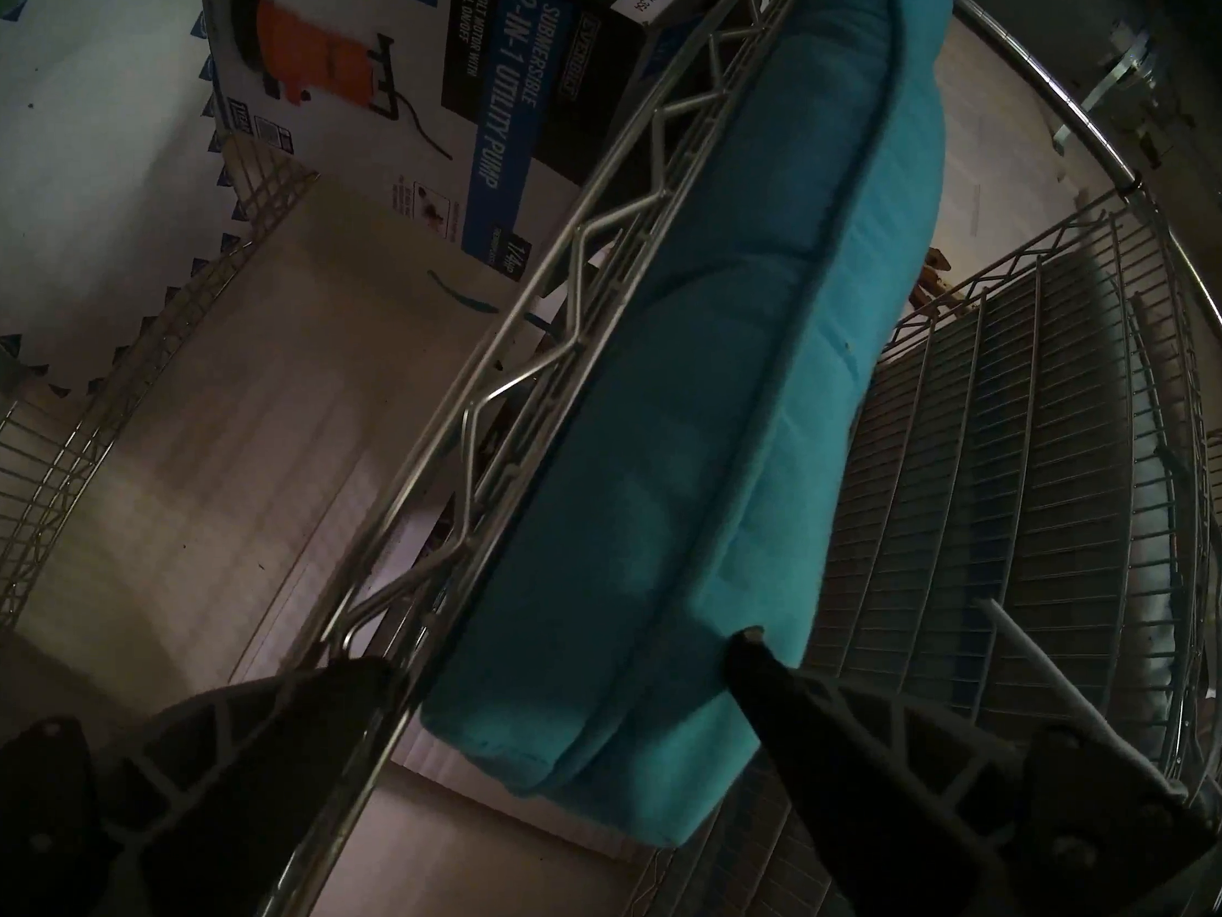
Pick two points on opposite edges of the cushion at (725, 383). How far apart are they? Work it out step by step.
Physical span ≈ 6.8 cm
Endpoints: (618, 327), (848, 449)
Span in pixels = √((848 - 618)² + (449 - 327)²) = 260 px
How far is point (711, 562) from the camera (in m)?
0.112
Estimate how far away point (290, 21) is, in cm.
28.6
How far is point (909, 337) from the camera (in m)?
0.642
